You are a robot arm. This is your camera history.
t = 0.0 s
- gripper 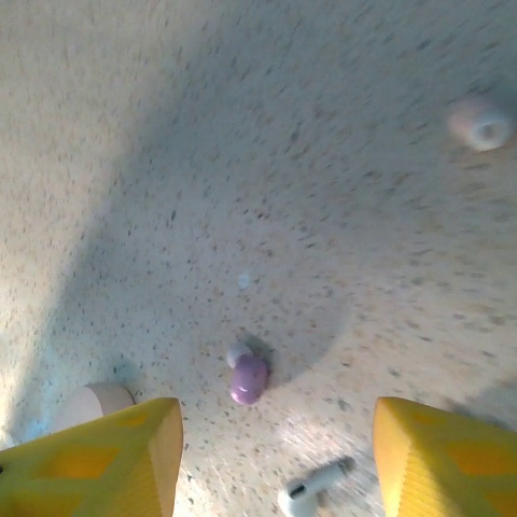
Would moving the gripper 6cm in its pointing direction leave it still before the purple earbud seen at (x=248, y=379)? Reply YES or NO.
YES

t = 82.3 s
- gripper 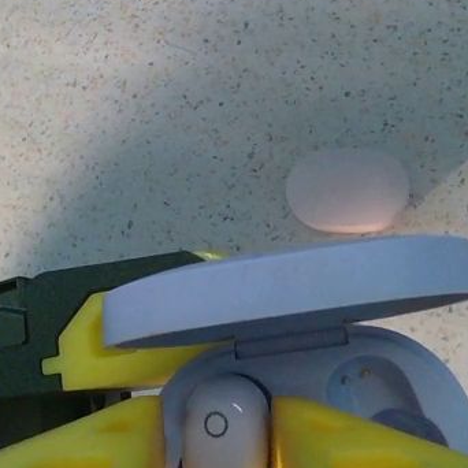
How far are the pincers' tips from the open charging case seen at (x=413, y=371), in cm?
3.6

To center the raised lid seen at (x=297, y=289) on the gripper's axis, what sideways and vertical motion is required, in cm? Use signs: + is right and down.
1.0, -3.5

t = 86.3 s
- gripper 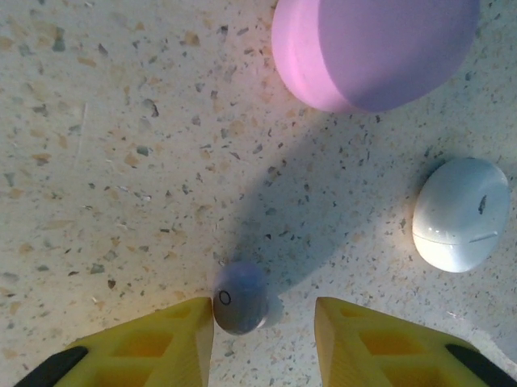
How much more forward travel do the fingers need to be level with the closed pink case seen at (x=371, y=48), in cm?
1.2

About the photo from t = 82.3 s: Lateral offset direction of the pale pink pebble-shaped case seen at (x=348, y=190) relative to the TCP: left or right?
right

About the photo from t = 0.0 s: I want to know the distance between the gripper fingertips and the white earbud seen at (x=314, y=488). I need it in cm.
9.5

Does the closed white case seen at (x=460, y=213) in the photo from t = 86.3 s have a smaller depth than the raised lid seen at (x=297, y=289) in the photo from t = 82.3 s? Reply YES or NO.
NO

